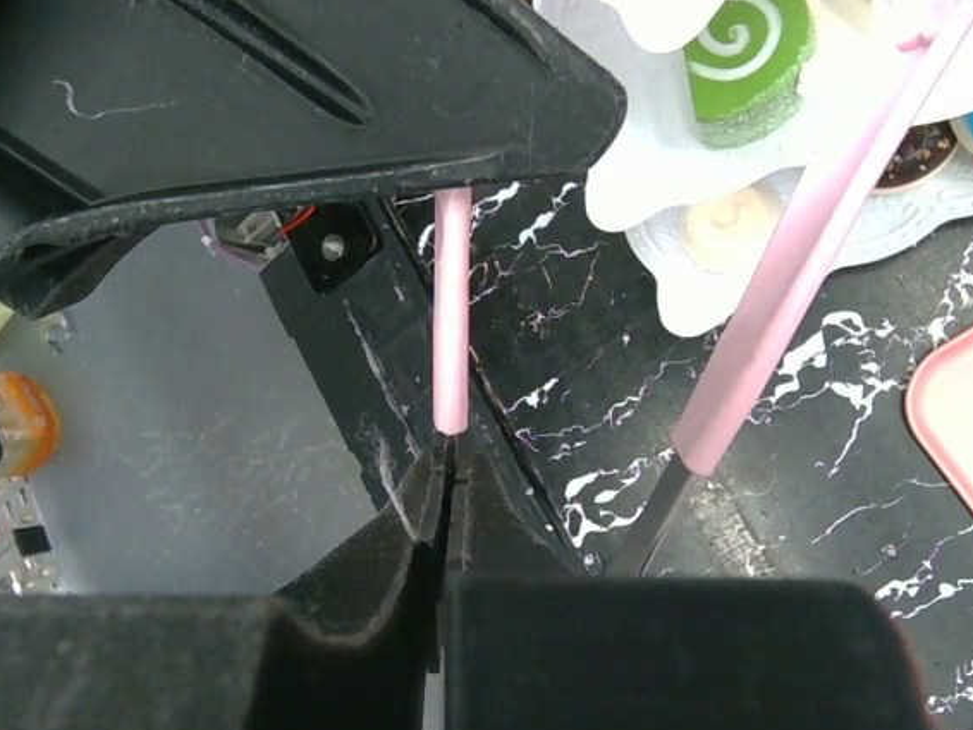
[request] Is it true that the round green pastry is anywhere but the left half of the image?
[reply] yes
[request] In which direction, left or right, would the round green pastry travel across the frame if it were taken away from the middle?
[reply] right
